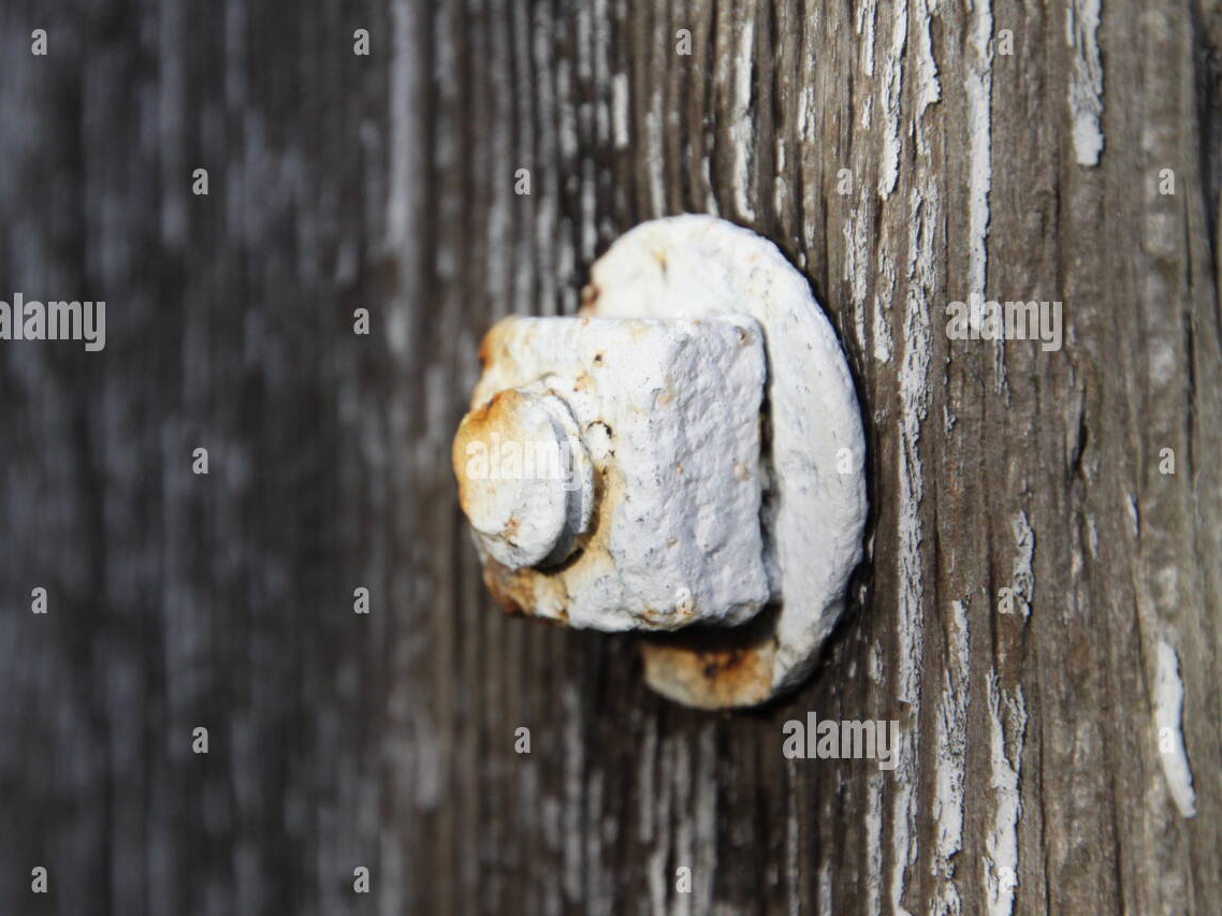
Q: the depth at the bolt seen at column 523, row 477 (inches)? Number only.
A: 4.1
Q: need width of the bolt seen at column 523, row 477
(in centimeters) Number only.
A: 1.4
